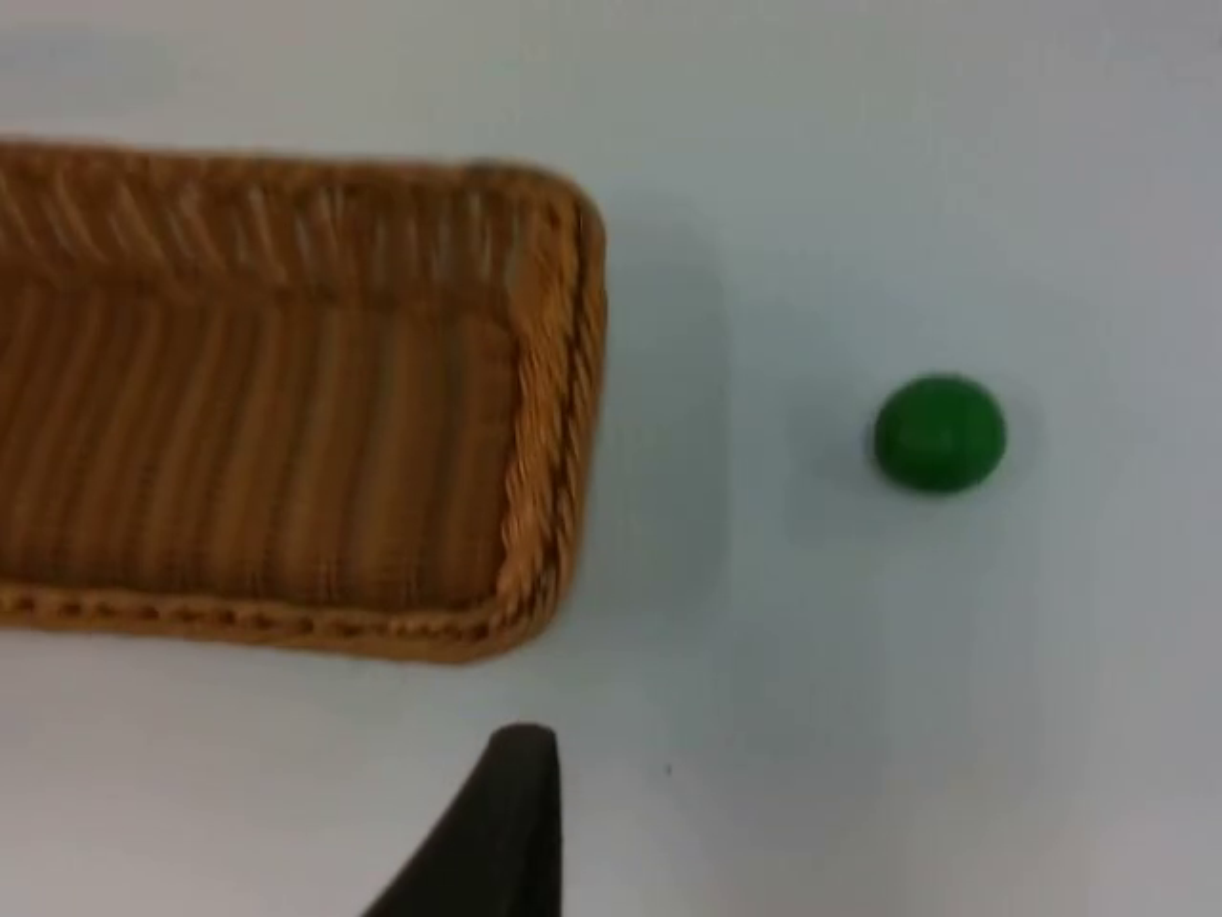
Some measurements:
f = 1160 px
Could you estimate how far the basket at x=298, y=383 is from the camera?
A: 234 millimetres B: 435 millimetres
B
How wide is the green ball at x=940, y=430, so I know how far to open the claw?
A: 86 millimetres B: 42 millimetres
B
Tell me how far into the scene the green ball at x=940, y=430 sits, measured from the camera.
A: 1007 millimetres B: 626 millimetres C: 390 millimetres D: 1619 millimetres
C
